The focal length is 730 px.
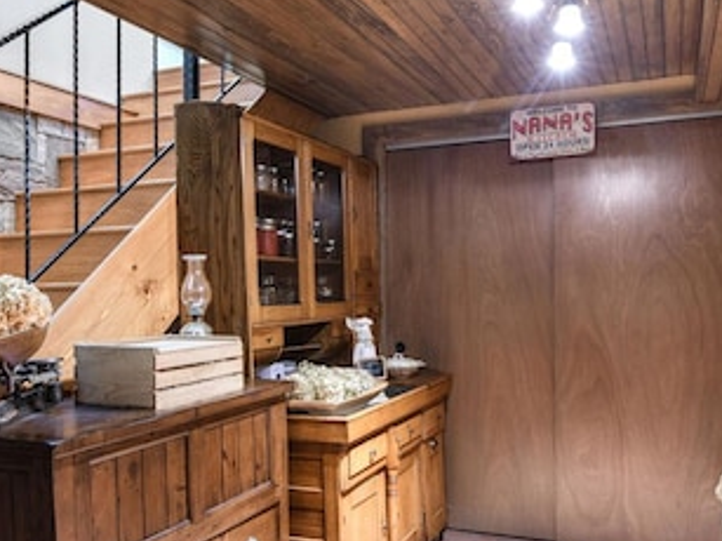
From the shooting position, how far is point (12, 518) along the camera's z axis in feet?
5.86

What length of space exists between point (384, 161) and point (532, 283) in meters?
1.07

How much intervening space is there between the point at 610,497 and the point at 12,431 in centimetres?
288

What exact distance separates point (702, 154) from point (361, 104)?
170 cm

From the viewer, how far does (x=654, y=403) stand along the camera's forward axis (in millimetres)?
3568

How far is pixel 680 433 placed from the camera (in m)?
3.53

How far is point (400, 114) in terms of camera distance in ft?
13.3

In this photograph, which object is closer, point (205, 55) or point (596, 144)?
point (205, 55)

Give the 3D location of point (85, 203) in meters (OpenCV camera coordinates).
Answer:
(-1.23, -0.30, 3.29)

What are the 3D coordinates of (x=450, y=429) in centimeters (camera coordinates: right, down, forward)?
(49, 86, 396)

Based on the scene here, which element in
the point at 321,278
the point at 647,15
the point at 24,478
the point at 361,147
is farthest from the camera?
the point at 361,147

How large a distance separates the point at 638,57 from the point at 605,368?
1.49m

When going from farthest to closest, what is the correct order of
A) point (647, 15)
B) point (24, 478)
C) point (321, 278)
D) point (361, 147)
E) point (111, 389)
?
1. point (361, 147)
2. point (321, 278)
3. point (647, 15)
4. point (111, 389)
5. point (24, 478)

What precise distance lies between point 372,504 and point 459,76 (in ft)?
6.38

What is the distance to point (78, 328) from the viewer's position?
2420 mm

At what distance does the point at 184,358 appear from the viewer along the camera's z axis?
2194 millimetres

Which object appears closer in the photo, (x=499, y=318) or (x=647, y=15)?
(x=647, y=15)

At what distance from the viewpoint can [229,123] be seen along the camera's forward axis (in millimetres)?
2859

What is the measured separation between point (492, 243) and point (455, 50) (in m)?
1.19

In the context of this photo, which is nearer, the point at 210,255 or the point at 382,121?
the point at 210,255

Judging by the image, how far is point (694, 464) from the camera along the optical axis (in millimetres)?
3508

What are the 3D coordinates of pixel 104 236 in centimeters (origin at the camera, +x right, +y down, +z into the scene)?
(-100, -13, 287)

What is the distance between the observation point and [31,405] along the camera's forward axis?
209cm
